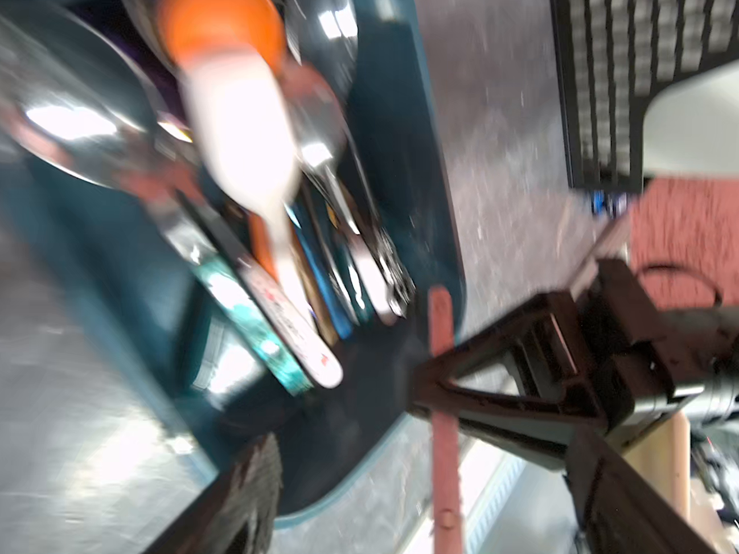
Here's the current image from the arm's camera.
How far ahead of your fingertips is the spoon seen at (71, 99), counting only the way the gripper faces? [centimetres] Tell me briefly.

Close to 6.0 cm.

Which way is the spoon seen at (71, 99) from the gripper, left or right? Tell me briefly.

From what I can see, left.

